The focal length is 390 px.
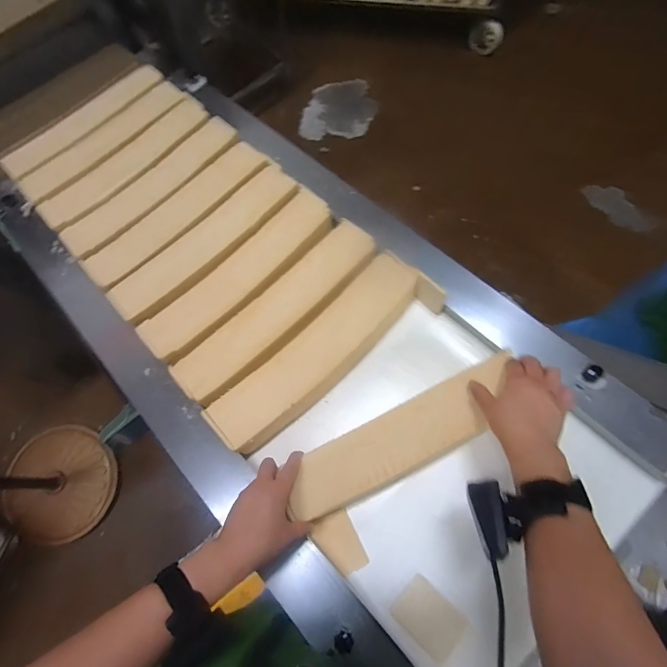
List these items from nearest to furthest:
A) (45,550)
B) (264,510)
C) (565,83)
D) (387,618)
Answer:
(264,510) → (387,618) → (45,550) → (565,83)

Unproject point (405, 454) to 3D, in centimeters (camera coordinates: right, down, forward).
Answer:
(8.9, 15.4, 49.2)

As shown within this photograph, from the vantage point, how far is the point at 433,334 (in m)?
0.63

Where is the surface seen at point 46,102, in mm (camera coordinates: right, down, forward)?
(-627, -501, 849)

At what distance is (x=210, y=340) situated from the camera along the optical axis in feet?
1.93

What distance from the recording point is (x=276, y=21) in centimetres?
194.4

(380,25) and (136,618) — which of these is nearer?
(136,618)

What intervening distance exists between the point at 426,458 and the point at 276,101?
2285 millimetres

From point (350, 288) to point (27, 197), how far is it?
0.70 meters

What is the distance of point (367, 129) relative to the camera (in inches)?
82.02

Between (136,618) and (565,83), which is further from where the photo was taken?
(565,83)

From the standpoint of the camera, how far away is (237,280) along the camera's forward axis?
62.1 centimetres

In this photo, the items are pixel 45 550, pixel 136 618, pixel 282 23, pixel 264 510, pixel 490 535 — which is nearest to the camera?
pixel 136 618

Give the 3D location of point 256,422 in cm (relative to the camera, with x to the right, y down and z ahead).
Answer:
(-10.7, 12.2, 52.3)

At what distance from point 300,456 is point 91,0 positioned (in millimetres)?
1093

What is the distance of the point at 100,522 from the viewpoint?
1.40 meters

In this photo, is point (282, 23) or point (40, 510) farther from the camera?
point (282, 23)

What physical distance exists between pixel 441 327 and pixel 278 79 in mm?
2069

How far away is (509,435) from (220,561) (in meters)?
0.32

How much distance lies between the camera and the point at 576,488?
14.28 inches

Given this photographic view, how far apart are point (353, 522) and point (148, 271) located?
0.52 m

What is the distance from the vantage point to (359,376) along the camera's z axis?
61.2cm

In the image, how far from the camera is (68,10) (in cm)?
81.9
